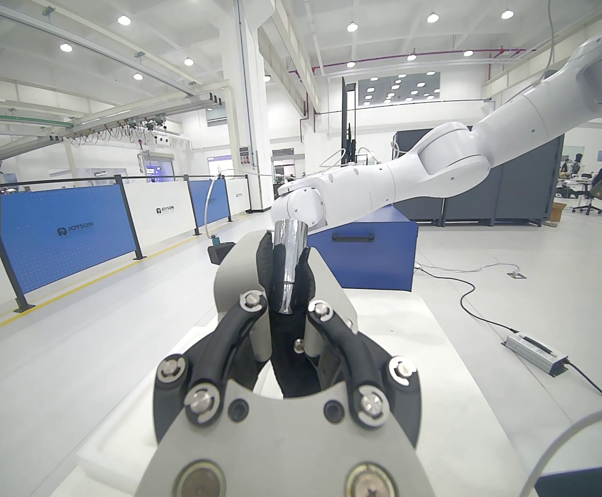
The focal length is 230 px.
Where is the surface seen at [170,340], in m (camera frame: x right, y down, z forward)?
(-0.795, 0.590, 1.495)

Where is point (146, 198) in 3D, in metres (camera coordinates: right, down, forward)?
(-2.183, -0.832, 3.414)

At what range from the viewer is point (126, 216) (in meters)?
3.045

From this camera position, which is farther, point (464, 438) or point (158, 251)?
point (158, 251)

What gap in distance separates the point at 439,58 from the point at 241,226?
7.148 metres

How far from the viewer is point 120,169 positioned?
6.227 metres

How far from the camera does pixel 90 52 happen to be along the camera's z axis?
392.7 cm

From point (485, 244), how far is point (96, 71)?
26.445 ft

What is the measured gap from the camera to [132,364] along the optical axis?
4.246ft

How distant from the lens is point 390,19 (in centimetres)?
469.1

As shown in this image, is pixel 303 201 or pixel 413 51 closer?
pixel 303 201

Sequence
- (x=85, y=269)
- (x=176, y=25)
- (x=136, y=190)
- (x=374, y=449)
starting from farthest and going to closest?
(x=176, y=25)
(x=136, y=190)
(x=85, y=269)
(x=374, y=449)

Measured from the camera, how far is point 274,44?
5826 millimetres

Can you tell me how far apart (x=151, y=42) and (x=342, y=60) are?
5.333 metres

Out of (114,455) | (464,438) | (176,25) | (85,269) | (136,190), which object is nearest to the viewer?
(114,455)

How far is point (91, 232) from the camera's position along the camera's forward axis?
101.93 inches

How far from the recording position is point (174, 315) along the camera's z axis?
1782mm

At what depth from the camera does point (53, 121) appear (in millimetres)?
5001

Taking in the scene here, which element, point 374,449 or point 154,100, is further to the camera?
point 154,100

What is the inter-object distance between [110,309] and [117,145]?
6.449 meters

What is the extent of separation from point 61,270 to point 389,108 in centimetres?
847.3

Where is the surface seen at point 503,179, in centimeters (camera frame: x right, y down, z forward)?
(351.1, -119.7, 344.1)

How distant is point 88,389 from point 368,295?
4.952ft
